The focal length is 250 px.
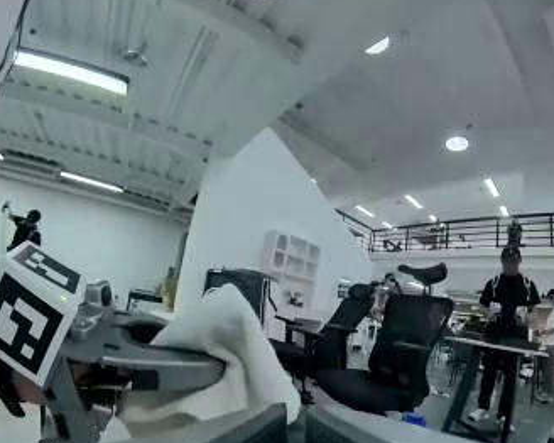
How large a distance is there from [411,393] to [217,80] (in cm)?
289.2

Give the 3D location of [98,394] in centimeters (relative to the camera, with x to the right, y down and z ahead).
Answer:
(-15.0, 13.2, 15.5)

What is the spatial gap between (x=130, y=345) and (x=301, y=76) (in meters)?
2.189

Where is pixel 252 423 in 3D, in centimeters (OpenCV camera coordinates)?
(-1.0, 7.2, 7.5)

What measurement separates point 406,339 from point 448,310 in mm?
327

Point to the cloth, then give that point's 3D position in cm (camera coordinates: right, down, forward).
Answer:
(235,337), at (-3.3, 8.8, 18.2)

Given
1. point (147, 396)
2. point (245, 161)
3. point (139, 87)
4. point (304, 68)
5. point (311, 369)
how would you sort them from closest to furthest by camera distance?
point (147, 396), point (311, 369), point (304, 68), point (139, 87), point (245, 161)

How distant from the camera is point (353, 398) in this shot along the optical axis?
1.064m

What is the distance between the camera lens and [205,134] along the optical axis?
3.322m

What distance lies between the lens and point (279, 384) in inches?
6.84

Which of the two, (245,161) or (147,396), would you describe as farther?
(245,161)

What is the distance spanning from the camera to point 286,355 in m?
1.665

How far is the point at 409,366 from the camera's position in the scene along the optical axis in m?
1.202

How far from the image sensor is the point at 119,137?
3.607 metres

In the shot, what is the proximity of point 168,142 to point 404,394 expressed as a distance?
370.6cm

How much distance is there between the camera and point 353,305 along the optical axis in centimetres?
195.0

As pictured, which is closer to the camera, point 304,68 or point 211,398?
point 211,398

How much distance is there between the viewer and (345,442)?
0.206ft
